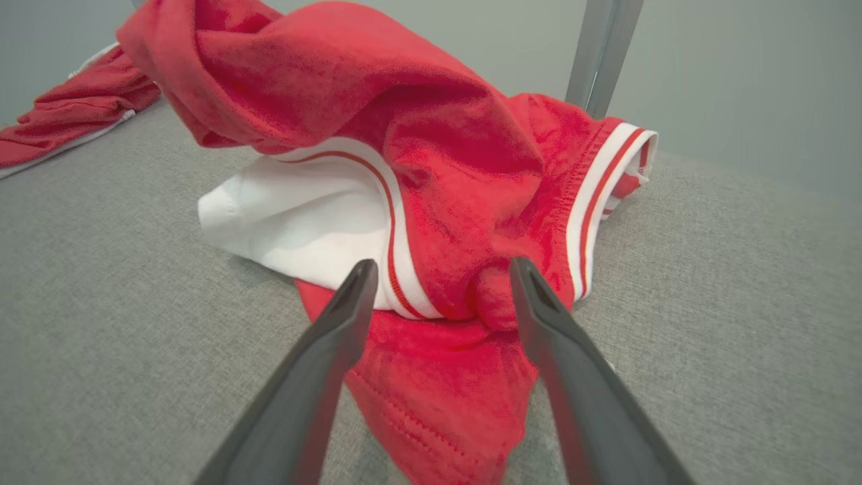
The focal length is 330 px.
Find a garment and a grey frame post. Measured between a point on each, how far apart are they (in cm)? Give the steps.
Garment: at (426, 174), depth ≈ 12.9 cm
Grey frame post: at (615, 24), depth ≈ 43.9 cm
Offset across the image ≈ 36.9 cm
Depth offset = 43.9 − 12.9 = 31.0 cm
Total distance = √(offset across the image² + depth offset²) = √(36.9² + 31.0²) = 48.2 cm
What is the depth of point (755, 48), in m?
0.375
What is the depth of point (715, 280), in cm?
16.4
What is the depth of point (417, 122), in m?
0.128
